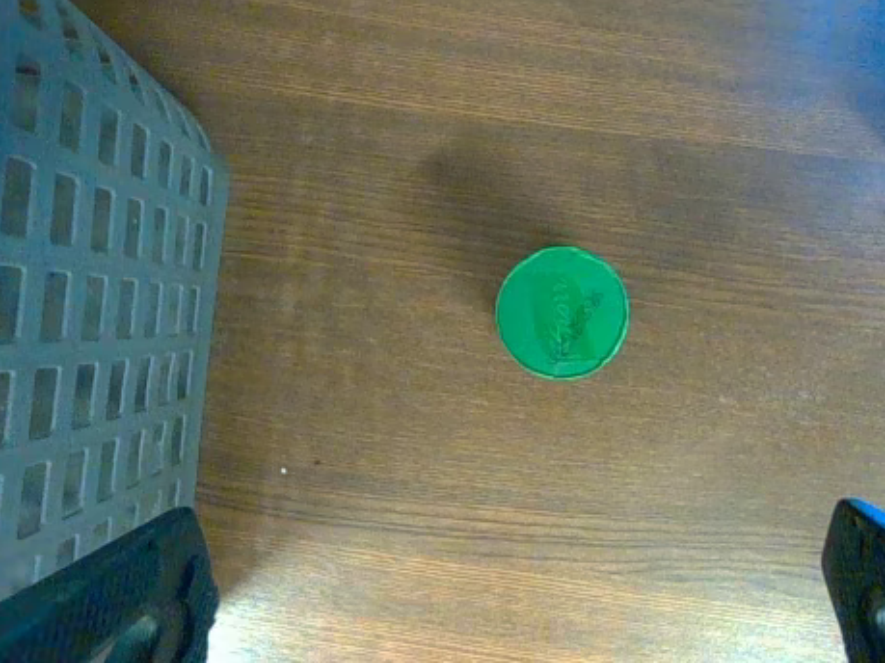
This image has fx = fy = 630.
Side offset from my fingertips to the grey basket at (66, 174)? Reply in plain English.
=> With respect to the gripper tips, the lateral displacement of the grey basket is 6.9 inches to the left.
does the green-lidded jar fall within 4 inches of gripper tips
=> No.
If the end effector travels 3.2 inches straight along where it's pointed, does it stop short of the grey basket?
=> Yes.
